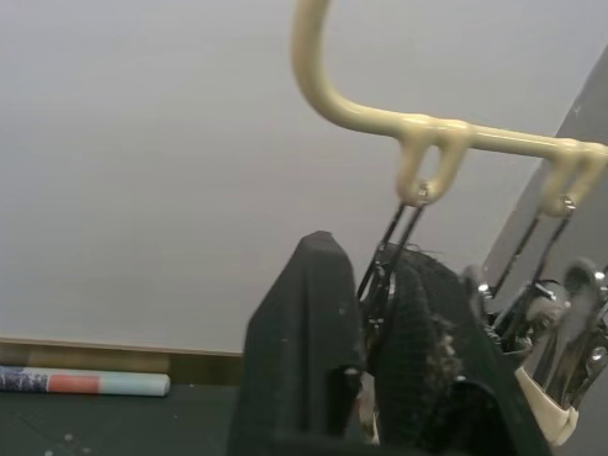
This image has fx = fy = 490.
The scene depth at the spot at pixel <337, 319> is 70 millimetres.
Between the spot at pixel <459, 380> and the clip at <389, 275>, the object deeper in the scene is the clip at <389, 275>.
The front-to-back separation from the spot at pixel <387, 414> back to the spot at pixel <472, 143> is 46 millimetres.
In this image, the depth of the spot at pixel <587, 180> is roughly 152 millimetres.
From where the picture was taken, the spot at pixel <311, 263> is about 81 millimetres away.
The distance between the lens and the spot at pixel <503, 428> is 62 millimetres.
The actual distance between the spot at pixel <311, 263> and the clip at <389, 275> is close to 16 millimetres.
